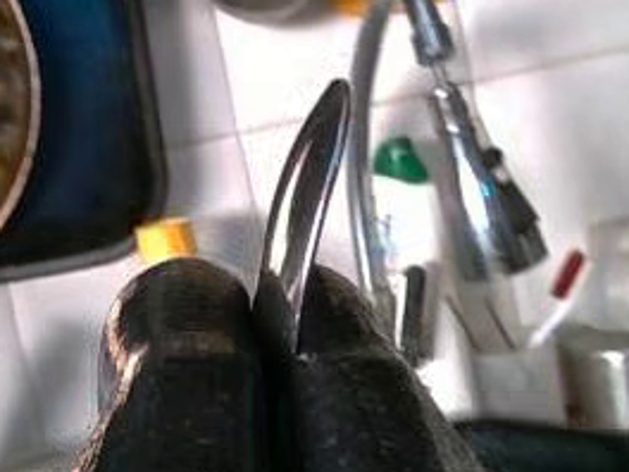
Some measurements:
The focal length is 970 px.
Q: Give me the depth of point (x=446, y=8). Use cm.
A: about 76.7 cm
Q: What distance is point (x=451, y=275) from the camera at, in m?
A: about 0.704 m
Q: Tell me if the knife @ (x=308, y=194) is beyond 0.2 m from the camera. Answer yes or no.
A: no
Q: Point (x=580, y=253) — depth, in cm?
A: about 75.1 cm
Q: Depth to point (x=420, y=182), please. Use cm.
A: about 69.8 cm
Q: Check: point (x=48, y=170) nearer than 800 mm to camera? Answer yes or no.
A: yes
